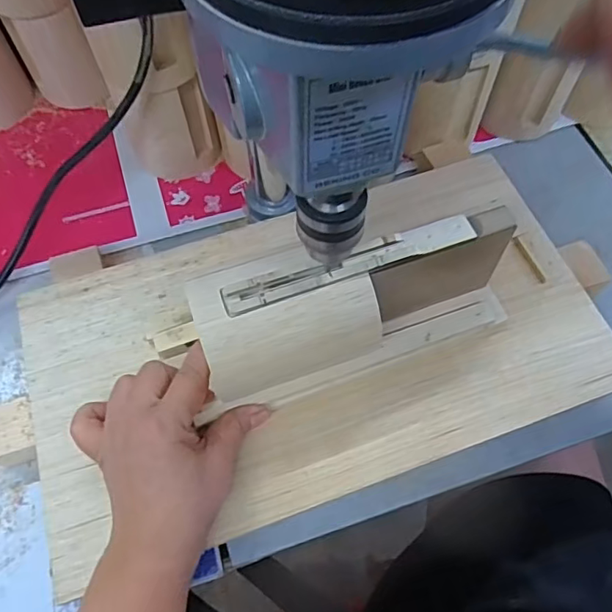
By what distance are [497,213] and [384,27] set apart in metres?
0.23

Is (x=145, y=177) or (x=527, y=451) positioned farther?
(x=145, y=177)

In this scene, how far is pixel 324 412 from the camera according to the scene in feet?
1.16

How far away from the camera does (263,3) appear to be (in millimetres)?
125

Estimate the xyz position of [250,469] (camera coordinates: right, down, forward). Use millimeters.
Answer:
(-34, 100, 336)

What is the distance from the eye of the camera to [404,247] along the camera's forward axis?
31.1 cm

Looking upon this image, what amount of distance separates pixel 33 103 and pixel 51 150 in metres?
0.07

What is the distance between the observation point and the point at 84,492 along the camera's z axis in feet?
1.10

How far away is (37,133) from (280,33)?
1.548 ft

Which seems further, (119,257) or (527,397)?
(119,257)

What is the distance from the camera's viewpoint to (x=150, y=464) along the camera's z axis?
0.918ft

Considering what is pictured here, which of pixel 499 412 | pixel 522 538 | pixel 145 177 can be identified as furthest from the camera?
pixel 145 177

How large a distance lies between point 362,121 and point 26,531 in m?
0.33

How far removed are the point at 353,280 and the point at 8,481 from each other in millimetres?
271

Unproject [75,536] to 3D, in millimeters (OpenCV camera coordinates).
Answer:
(-137, 136, 324)

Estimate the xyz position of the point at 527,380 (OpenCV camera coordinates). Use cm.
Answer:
(14.7, 4.9, 36.2)

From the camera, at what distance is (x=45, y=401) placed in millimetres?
364

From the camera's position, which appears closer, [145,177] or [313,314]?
[313,314]

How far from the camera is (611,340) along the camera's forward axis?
373 millimetres

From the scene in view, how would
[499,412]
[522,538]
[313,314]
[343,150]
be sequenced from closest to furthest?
1. [343,150]
2. [313,314]
3. [499,412]
4. [522,538]

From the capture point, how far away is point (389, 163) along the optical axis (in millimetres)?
211

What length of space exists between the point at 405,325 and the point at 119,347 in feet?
0.65

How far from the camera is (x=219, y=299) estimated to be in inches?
11.68
